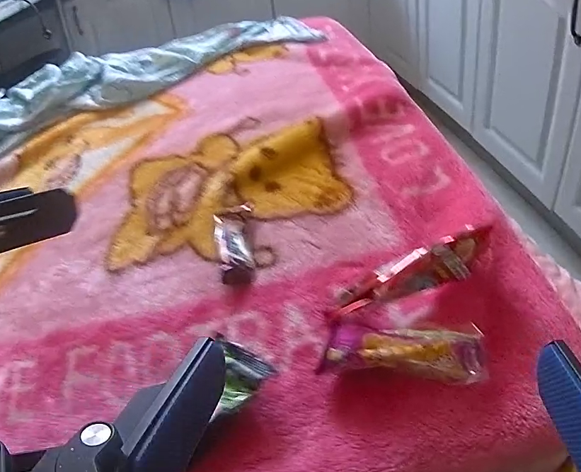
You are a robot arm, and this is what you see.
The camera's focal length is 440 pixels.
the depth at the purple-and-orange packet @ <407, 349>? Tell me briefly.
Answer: 20.2 centimetres or so.
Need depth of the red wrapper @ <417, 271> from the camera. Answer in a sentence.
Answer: I'd estimate 23.2 centimetres.
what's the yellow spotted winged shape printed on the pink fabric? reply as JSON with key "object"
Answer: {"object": "butterfly"}
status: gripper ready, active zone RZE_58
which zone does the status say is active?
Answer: The active zone is RZE_58.
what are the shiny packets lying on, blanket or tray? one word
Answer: Blanket
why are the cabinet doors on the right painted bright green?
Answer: They aren't green, the cabinet doors on the right are a pale grey-white.
